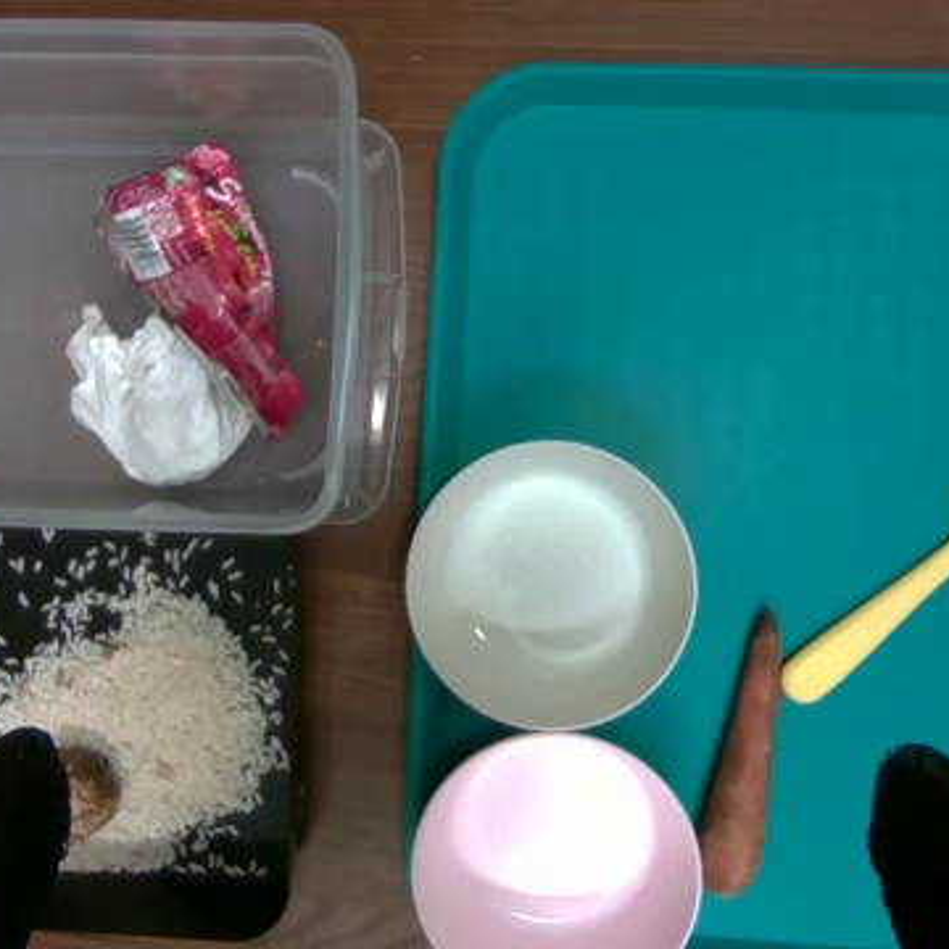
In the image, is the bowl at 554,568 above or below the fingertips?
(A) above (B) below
(A) above

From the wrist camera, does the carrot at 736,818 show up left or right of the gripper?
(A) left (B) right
(B) right

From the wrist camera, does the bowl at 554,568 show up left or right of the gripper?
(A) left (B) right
(B) right

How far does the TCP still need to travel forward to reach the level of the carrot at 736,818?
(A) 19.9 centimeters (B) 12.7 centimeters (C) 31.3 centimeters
(A) 19.9 centimeters

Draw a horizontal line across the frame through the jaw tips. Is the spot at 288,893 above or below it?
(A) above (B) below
(B) below

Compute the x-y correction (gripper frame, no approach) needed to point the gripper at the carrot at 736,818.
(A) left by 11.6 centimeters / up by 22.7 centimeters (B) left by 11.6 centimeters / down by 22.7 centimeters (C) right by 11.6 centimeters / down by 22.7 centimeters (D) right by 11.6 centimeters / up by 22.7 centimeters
(C) right by 11.6 centimeters / down by 22.7 centimeters

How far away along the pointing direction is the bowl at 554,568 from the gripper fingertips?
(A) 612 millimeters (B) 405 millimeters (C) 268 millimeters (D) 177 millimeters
(C) 268 millimeters

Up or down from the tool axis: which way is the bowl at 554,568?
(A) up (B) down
(B) down

